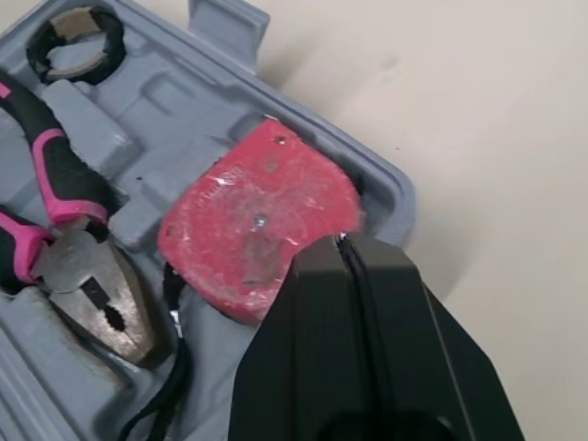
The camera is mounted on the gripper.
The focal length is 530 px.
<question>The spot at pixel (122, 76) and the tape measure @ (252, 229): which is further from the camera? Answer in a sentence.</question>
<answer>Ranking the spot at pixel (122, 76) and the tape measure @ (252, 229) by depth, the farther comes out as the spot at pixel (122, 76).</answer>
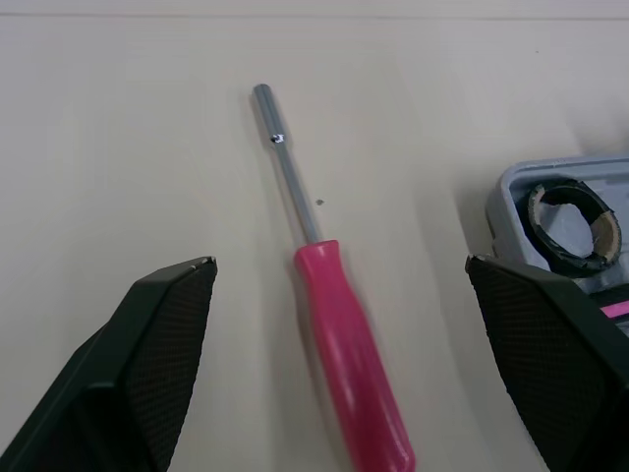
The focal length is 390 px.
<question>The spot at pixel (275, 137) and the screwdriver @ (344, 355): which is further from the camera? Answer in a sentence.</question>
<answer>Ranking the spot at pixel (275, 137) and the screwdriver @ (344, 355) by depth, the farther comes out as the spot at pixel (275, 137).</answer>
